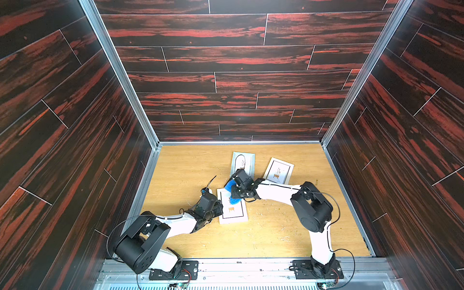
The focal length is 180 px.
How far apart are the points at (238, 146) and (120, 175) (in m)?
0.708
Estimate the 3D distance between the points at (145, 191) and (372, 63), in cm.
132.5
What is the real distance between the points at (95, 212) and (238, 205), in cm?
62.4
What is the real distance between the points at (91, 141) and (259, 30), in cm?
82.0
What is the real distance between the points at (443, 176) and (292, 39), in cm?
73.0
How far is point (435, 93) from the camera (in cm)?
57.5
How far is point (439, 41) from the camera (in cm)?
56.4
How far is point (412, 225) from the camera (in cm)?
65.5
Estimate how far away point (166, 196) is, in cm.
97.9
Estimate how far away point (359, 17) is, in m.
0.717
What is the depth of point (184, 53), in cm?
80.9
